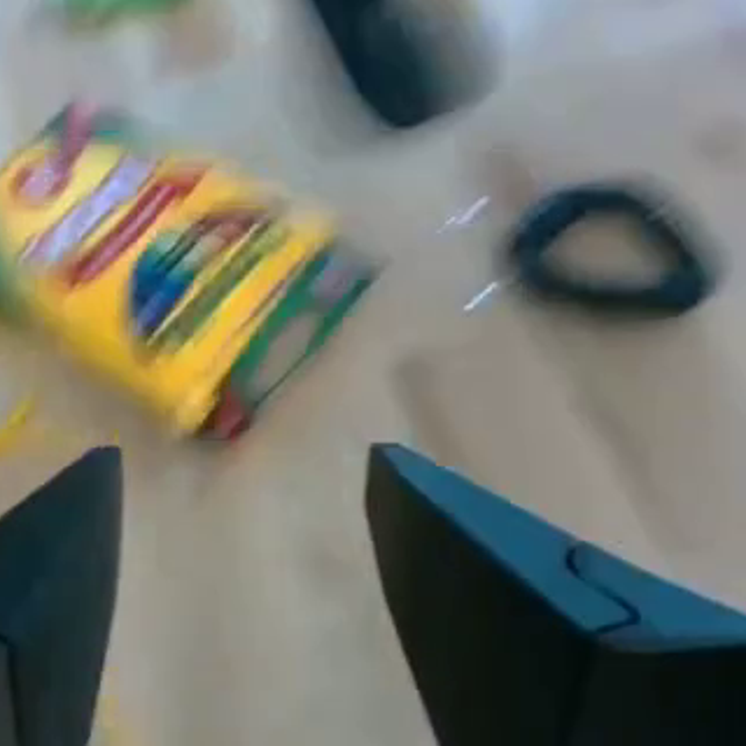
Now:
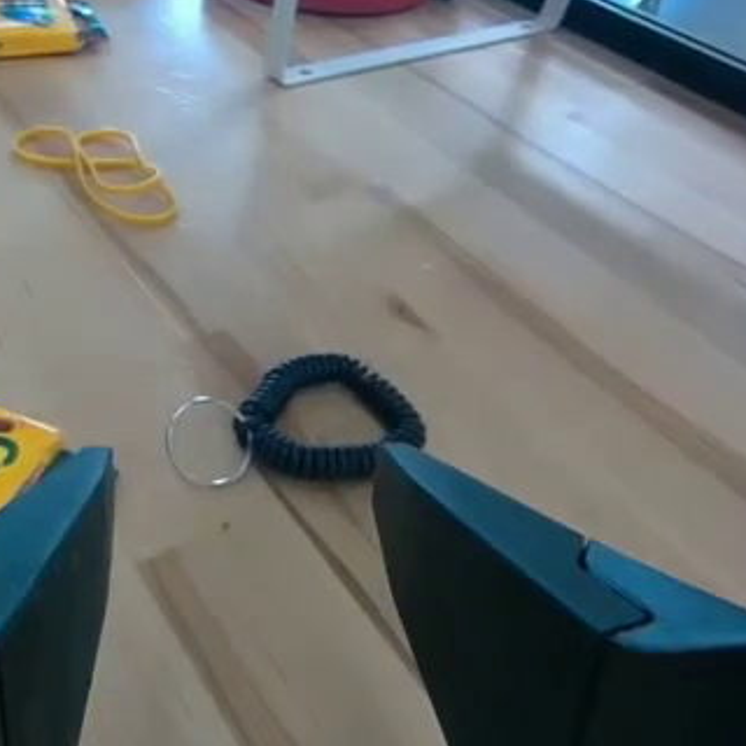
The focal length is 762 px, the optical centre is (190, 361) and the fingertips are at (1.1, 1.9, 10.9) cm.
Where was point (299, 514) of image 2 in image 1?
[556, 342]
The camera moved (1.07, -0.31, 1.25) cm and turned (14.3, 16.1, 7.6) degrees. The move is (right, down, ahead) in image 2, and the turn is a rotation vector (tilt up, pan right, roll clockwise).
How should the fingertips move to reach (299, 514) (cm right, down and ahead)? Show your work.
Match in image 1: (556, 342)
Lens distortion: small, but the point shifts too little to triangulate reliably
Depth by eye ~ 20.4 cm
Right of the camera = (x - centre x) * depth / focal length = (299 - 190) * 20.4 / 762 = 2.9 cm
Down from the camera = (y - centre y) * depth / focal length = (514 - 361) * 20.4 / 762 = 4.1 cm
From the fingertips = (right, down, depth) - fingertips = (2.9, 4.1, 20.4) - (1.1, 1.9, 10.9) = (1.8, 2.2, 9.5) cm
Between the fingers? no
